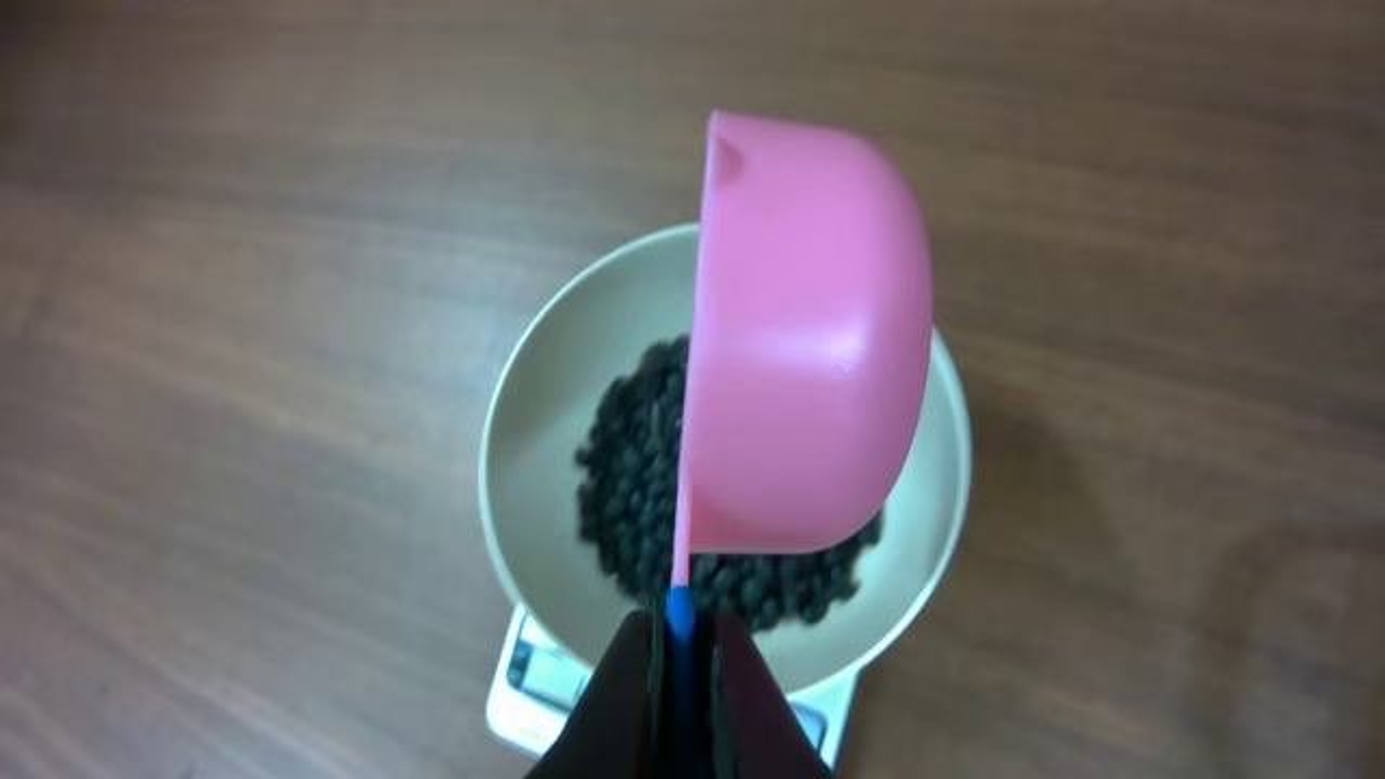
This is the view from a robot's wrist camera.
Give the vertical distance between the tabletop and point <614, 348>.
2.6in
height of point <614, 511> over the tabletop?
2.1in
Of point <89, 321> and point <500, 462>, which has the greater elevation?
Point <500, 462>
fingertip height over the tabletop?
9.2in
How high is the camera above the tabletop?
13.0in
